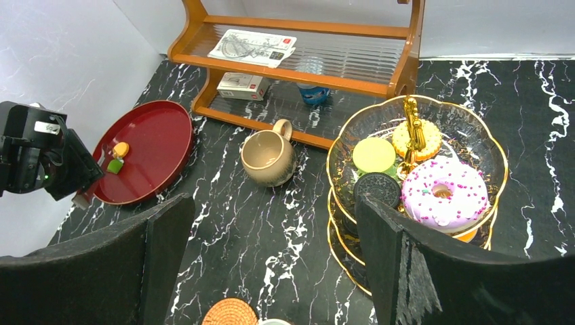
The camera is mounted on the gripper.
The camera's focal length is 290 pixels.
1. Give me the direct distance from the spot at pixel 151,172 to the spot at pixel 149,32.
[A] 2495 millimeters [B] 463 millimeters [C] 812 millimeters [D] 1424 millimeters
[B]
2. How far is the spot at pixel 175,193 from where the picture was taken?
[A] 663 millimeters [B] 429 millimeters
[A]
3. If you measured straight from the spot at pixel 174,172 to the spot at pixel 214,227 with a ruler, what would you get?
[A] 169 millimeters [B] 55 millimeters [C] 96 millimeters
[A]
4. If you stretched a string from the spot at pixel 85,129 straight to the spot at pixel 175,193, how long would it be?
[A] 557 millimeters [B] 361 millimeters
[B]
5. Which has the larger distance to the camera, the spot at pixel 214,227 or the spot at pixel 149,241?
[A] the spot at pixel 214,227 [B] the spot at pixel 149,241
[A]
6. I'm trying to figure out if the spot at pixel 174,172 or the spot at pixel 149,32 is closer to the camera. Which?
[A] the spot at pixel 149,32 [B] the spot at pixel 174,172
[B]
